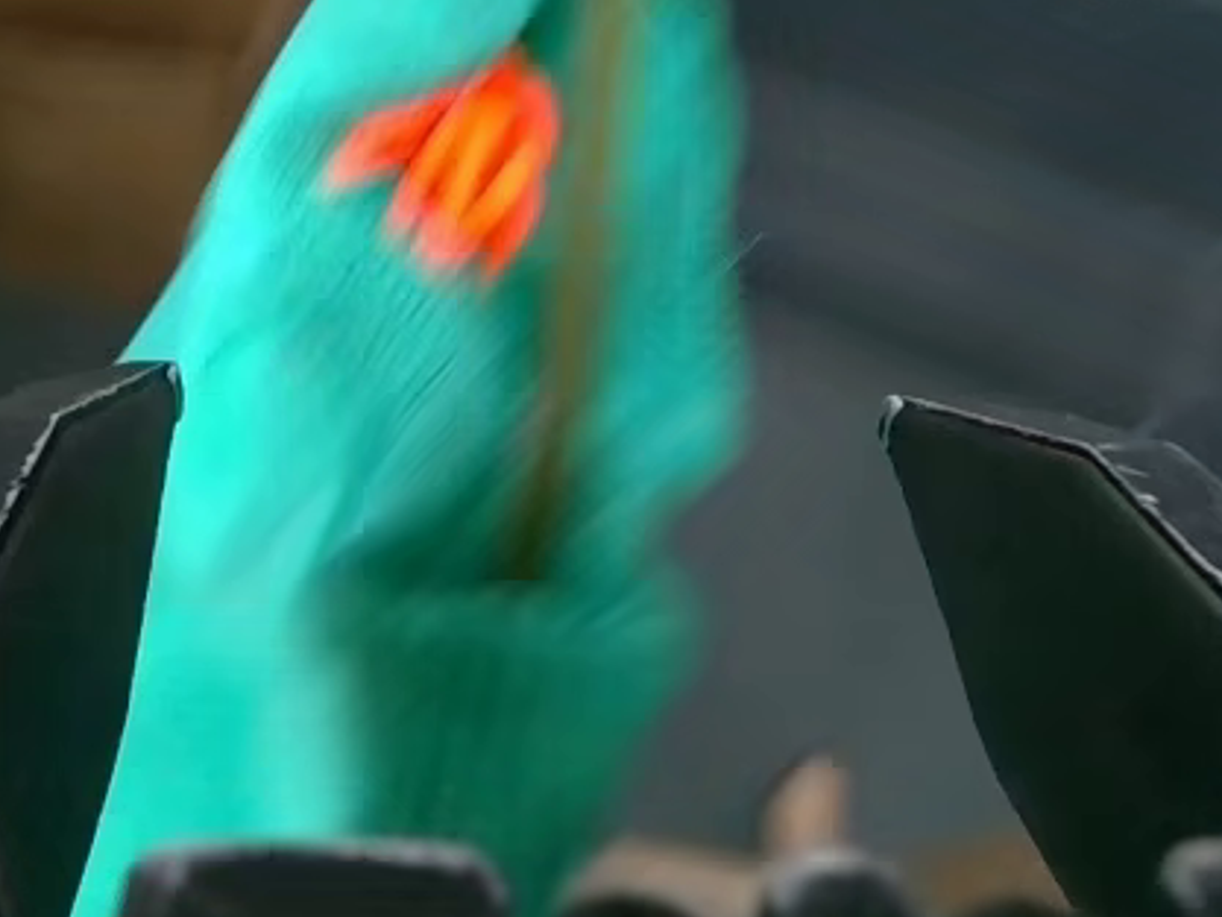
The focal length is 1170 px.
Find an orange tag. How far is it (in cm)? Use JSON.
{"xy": [458, 156], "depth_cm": 12.7}
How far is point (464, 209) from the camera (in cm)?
12.3
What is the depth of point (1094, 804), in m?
0.075
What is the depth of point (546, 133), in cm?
12.4
